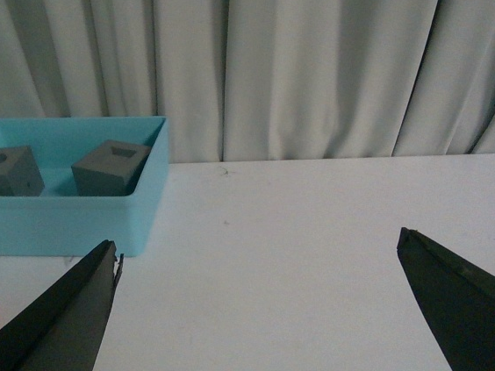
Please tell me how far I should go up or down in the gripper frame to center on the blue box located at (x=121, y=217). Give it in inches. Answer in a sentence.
The TCP, moving up or down in the gripper's frame to center on the blue box located at (x=121, y=217), needs to go 7.6 inches down.
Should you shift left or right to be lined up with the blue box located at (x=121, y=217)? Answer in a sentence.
To bring the tool in line with the blue box, nudge it left.
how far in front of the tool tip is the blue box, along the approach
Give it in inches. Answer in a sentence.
The axial distance from the jaws to the blue box is 9.9 inches.
